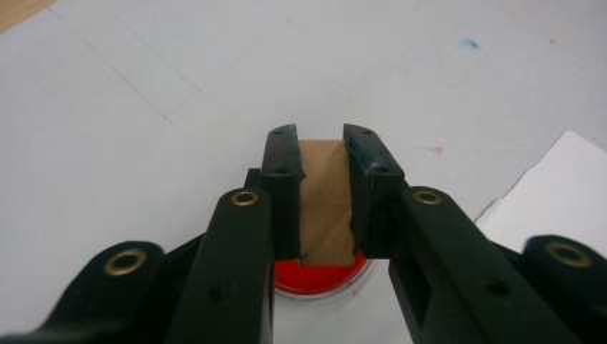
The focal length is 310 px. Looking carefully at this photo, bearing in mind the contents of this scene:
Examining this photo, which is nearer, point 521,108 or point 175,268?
point 175,268

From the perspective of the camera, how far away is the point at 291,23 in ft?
0.784

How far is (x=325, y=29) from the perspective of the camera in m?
0.237

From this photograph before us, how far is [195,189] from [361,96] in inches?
4.96

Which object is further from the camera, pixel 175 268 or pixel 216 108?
pixel 216 108

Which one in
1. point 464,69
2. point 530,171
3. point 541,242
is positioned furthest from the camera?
point 464,69

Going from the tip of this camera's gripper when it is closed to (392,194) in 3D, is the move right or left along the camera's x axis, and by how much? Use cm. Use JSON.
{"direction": "right", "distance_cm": 1.9}

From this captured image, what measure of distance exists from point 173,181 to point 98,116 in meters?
0.076

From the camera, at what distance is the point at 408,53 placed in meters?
0.227

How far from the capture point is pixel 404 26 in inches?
9.31

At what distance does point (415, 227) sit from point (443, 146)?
0.148 meters

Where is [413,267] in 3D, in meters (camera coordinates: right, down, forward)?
(0.026, 0.023, 0.074)

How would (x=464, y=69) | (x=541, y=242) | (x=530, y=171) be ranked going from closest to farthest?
(x=541, y=242), (x=530, y=171), (x=464, y=69)

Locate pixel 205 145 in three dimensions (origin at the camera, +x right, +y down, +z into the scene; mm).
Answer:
(-64, -17, 202)

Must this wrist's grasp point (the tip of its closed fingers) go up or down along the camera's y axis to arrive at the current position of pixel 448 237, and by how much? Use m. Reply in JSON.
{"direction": "down", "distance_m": 0.018}

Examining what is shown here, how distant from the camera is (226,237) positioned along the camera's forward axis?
64 mm

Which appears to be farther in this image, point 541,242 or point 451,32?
point 451,32

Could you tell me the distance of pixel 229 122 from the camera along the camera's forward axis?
8.21 inches

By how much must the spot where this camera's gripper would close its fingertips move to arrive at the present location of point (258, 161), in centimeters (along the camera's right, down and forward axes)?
(-3.4, -0.2, 9.0)

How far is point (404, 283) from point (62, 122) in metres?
0.240

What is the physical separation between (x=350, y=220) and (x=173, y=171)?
0.140 meters

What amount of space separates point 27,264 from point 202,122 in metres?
0.128

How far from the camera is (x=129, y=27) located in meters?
0.240

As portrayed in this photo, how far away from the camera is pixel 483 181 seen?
0.191 metres

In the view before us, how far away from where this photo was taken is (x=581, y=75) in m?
0.217

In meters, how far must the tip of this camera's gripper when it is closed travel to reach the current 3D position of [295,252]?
0.035

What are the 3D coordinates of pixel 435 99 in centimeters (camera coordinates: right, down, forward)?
(9.1, -5.0, 21.3)
